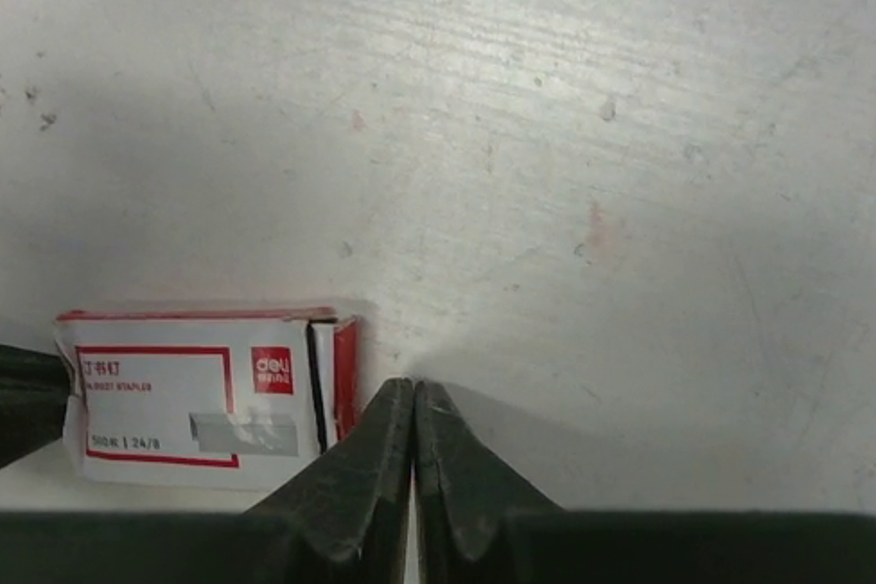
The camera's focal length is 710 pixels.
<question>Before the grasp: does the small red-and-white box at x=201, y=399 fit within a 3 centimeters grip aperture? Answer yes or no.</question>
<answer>no</answer>
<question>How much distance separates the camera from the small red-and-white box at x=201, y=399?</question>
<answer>about 15.5 centimeters</answer>
